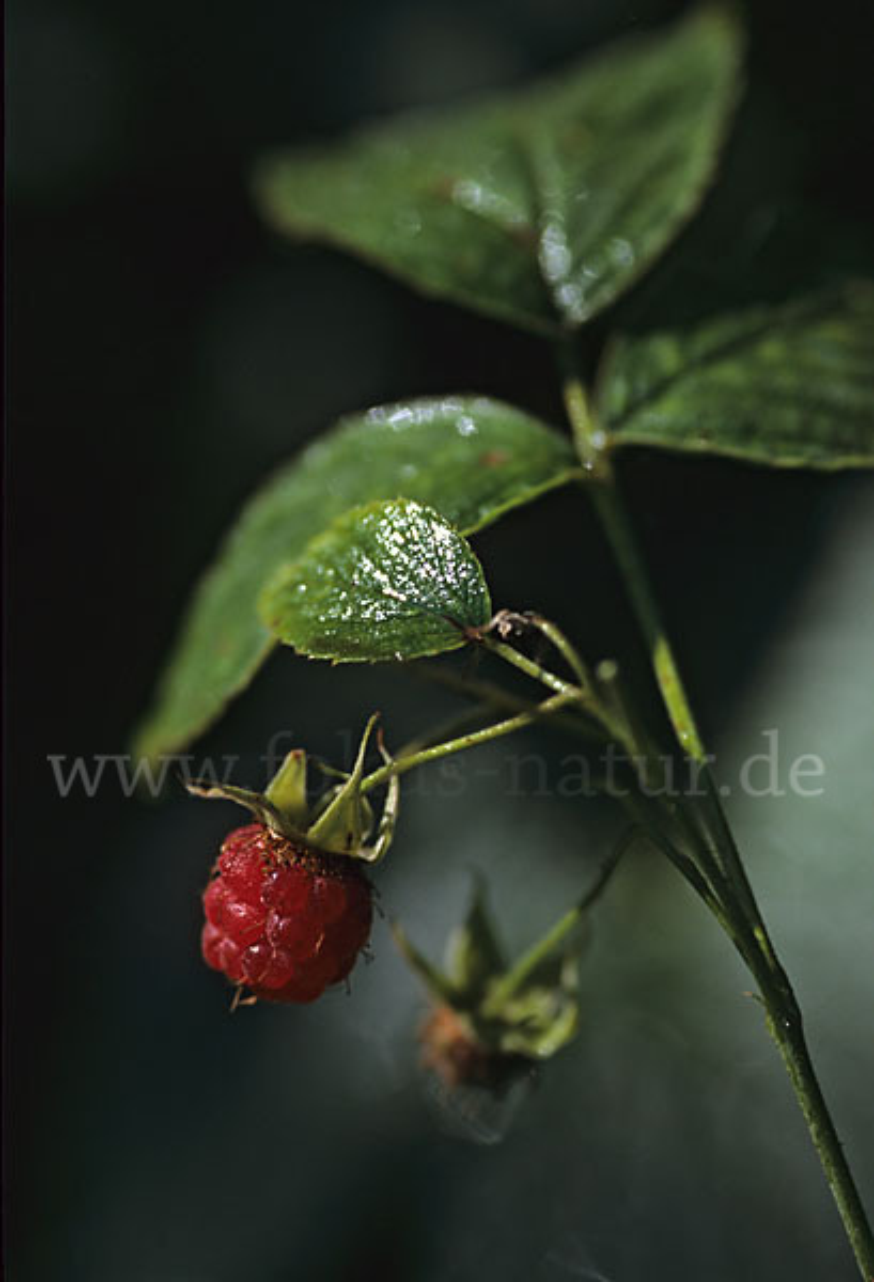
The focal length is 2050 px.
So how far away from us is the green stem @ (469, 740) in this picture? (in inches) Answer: 6.2
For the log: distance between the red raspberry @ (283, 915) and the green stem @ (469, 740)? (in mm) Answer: 24
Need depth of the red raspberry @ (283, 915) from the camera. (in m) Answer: 0.167
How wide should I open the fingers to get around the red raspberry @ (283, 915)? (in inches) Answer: 0.6
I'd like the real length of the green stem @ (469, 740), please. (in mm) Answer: 18
